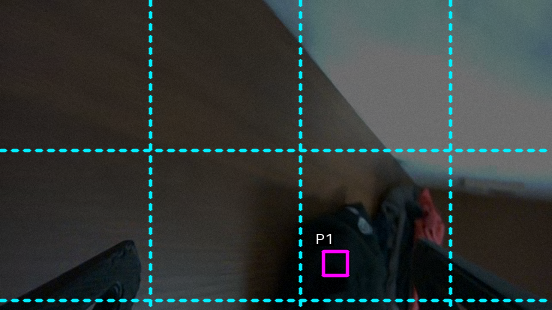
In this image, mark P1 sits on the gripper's right.
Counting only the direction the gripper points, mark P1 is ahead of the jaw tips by 0.13 m.
